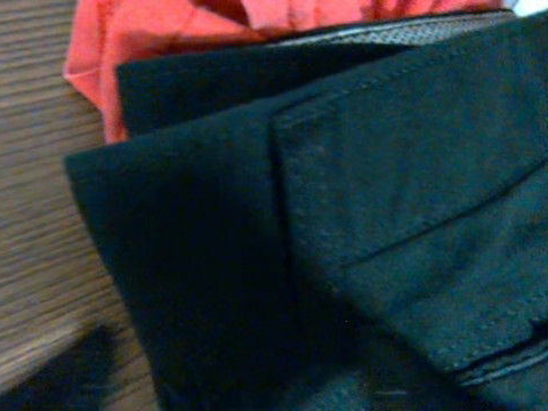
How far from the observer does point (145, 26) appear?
0.08 meters

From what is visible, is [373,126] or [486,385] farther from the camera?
[486,385]

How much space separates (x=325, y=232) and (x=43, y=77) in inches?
3.95

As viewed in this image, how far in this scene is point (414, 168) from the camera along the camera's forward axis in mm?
96

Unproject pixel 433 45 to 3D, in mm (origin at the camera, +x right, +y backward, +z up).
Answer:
(40, -97, 41)

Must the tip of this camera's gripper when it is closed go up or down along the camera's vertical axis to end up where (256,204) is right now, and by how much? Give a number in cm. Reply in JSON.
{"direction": "up", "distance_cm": 3.5}

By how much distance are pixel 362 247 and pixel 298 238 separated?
0.059 feet

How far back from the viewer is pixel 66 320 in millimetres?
108

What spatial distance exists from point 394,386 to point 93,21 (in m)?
0.13

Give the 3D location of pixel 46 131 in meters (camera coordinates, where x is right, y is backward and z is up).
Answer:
(-0.072, -0.110, 0.023)

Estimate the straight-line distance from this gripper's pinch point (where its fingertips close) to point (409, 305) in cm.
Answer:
4.5

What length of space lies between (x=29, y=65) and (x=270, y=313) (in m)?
0.10

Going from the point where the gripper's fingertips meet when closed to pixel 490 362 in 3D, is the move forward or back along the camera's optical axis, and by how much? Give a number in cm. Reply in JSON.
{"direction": "forward", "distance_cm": 2.0}

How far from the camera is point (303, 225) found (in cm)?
8.1

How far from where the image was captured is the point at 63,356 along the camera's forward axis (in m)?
0.07

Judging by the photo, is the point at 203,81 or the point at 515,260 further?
the point at 515,260

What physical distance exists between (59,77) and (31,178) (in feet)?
0.11

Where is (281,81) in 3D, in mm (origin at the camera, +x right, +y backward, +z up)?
(1, -81, 27)

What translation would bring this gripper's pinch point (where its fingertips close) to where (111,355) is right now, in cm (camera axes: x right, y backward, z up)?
(-4.3, -1.9, -1.4)

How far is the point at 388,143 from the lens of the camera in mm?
92

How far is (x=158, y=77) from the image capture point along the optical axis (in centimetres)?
7.8

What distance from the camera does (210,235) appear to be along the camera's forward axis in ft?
0.24

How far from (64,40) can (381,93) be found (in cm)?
10.1

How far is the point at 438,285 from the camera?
10.4 centimetres

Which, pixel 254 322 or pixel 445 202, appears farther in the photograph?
pixel 445 202
